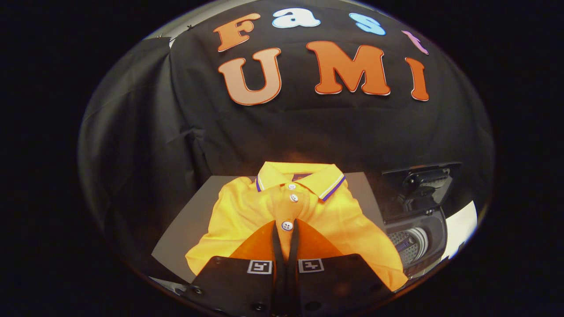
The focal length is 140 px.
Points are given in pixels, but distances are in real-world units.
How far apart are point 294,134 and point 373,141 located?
1.357ft

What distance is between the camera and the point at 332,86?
513 millimetres

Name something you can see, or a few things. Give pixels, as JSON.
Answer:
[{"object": "grey mat", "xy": [189, 224]}, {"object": "ribbed drum", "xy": [412, 244]}, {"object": "orange polo shirt", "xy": [240, 215]}, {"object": "small top-loading washing machine", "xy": [429, 220]}]

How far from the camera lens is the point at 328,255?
0.239 ft

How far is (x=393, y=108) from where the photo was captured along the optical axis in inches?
19.95

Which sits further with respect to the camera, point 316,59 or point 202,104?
point 202,104

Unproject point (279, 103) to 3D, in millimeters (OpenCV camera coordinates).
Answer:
(-31, -294, 593)

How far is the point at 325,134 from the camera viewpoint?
2.105 ft

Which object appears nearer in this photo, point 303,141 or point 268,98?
point 268,98

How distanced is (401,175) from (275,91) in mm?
922

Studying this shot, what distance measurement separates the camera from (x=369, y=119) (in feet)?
1.860

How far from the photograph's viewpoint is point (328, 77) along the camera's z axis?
0.490 m

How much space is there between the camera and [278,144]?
0.708 meters

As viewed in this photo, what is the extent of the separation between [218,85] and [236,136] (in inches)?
13.41

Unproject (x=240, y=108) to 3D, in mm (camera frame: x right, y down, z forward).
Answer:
(-224, -296, 627)

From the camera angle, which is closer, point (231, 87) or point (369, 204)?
point (369, 204)

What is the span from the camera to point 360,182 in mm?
331

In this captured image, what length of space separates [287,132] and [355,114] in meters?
0.342
